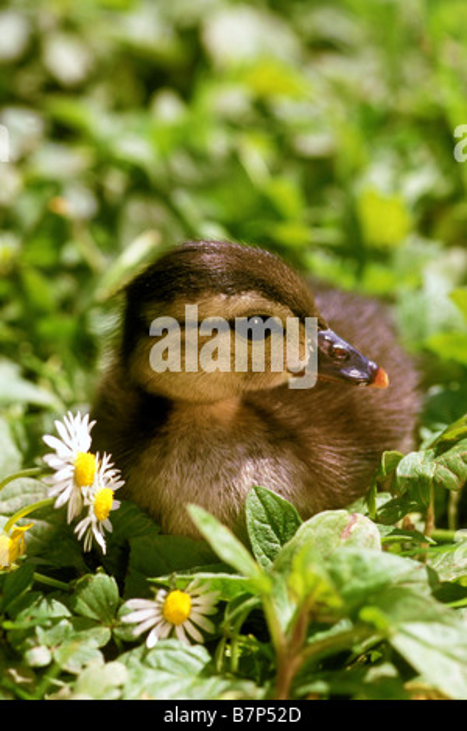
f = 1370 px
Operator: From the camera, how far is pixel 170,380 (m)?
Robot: 0.286
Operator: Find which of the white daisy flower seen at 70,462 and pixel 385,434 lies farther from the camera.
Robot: pixel 385,434
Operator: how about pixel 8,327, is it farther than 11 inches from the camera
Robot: yes
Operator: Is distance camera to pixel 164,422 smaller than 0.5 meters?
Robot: yes
